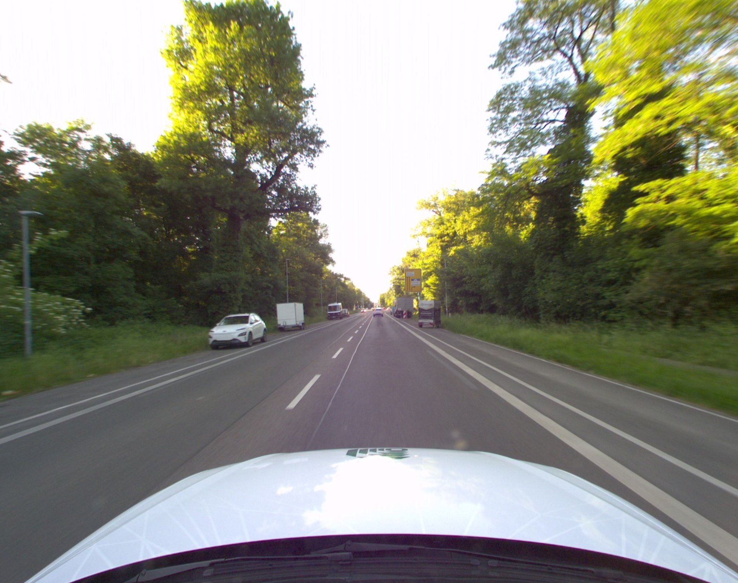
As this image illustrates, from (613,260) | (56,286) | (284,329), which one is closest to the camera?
(613,260)

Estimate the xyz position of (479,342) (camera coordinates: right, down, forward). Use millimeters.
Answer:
(4931, 2243, 16634)

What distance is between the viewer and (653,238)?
62.8ft

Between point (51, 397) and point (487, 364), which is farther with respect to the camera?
point (487, 364)

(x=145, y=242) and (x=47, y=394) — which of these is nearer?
(x=47, y=394)

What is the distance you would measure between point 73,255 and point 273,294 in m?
29.0

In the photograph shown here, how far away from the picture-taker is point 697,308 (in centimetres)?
1254

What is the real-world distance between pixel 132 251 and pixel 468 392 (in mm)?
24334

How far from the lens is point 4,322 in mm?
13880

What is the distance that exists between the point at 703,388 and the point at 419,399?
4731mm

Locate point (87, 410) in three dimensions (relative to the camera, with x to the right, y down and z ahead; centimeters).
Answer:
(-497, 207, 660)

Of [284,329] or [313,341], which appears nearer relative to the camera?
[313,341]

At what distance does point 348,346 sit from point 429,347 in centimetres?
327

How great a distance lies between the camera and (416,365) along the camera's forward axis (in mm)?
10012

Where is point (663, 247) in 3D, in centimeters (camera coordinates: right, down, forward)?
(1014, -147, 1292)

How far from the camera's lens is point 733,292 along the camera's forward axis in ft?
38.3

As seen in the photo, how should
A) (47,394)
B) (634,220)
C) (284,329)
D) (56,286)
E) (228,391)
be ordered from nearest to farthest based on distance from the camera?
(228,391)
(47,394)
(634,220)
(56,286)
(284,329)

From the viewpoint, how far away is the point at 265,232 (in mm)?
45622

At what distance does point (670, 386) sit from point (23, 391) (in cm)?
1323

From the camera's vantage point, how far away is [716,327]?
10197 mm

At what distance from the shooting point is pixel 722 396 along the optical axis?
18.9ft

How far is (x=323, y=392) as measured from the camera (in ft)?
22.4

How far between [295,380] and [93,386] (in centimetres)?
504
